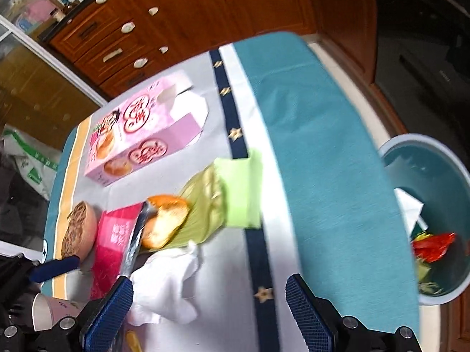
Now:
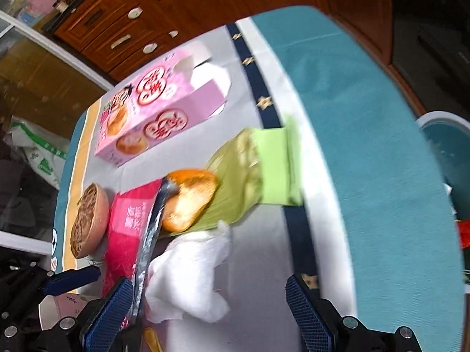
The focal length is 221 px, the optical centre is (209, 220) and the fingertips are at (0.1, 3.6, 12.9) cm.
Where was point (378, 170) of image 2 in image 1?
[334, 196]
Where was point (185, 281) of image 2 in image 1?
[161, 290]
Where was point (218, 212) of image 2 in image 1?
[189, 233]
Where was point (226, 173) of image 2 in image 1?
[197, 199]
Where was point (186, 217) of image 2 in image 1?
[162, 237]
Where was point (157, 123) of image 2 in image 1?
[140, 150]
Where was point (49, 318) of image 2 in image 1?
[42, 320]
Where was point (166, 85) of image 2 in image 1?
[149, 114]
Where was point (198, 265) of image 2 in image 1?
[171, 277]
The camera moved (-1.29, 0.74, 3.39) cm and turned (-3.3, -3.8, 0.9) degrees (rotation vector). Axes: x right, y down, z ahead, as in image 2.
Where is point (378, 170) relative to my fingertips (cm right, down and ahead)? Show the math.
Match in image 1: (334, 196)
Lens distortion: too large to triangulate
Depth by eye ~ 14.1 cm
Right of the camera ~ 14.2 cm
Down from the camera ~ -4.2 cm
Offset = (right, down, depth) - fingertips = (14.2, -4.2, 14.1) - (0.1, 3.6, 12.9) = (14.1, -7.8, 1.2) cm
Between the fingers? no
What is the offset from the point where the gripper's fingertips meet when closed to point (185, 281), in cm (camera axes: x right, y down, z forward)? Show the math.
Match in image 1: (161, 290)
Lens distortion: too large to triangulate
Depth by eye ~ 14.6 cm
Right of the camera ~ -1.7 cm
Down from the camera ~ 4.2 cm
Offset = (right, down, depth) - fingertips = (-1.7, 4.2, 14.6) - (0.1, 3.6, 12.9) = (-1.8, 0.6, 1.7) cm
Between the fingers? maybe
